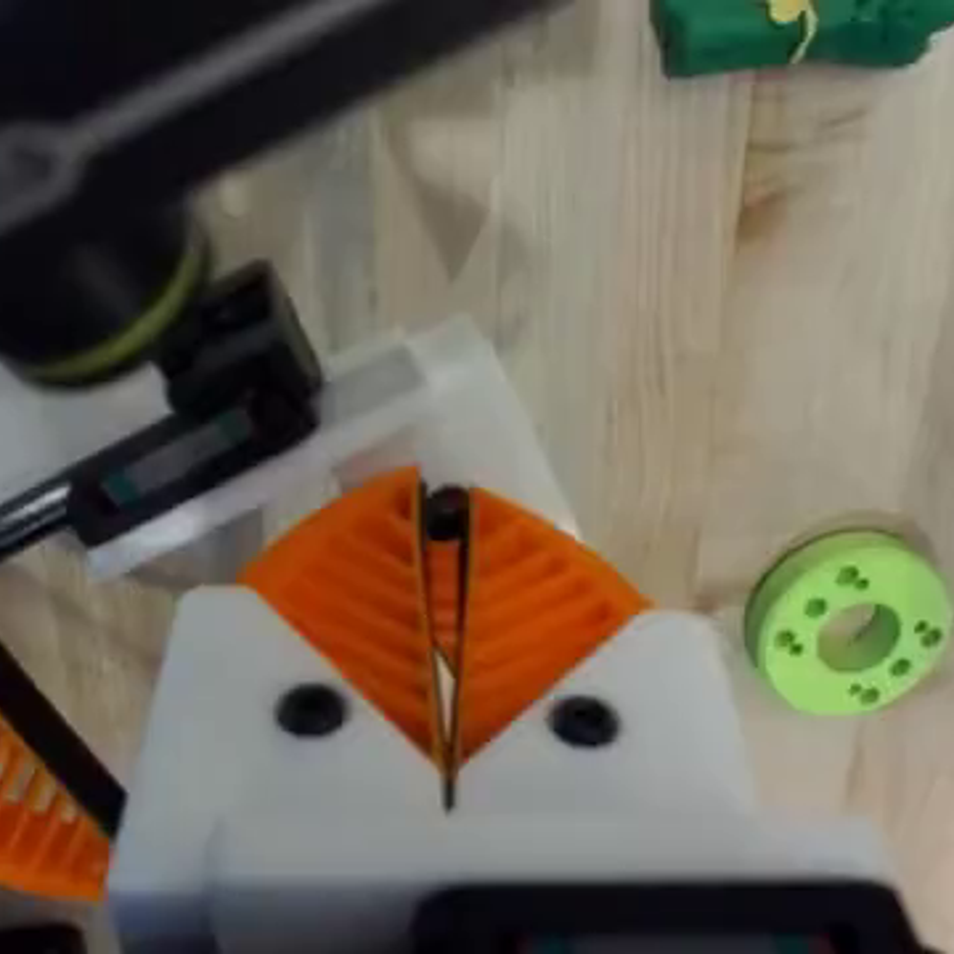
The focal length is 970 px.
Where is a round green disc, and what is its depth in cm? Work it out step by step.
Location: (849, 608)
Edges: (779, 691), (915, 554)
Size in the image = √((915 − 779)² + (691 − 554)²) = 193 px
True size ≈ 8.4 cm
Depth = focal length × true size / size in the image = 970 × 8.4 / 193 = 42.2 cm
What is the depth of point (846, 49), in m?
0.33
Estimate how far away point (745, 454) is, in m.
0.41
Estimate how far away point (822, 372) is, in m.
0.40
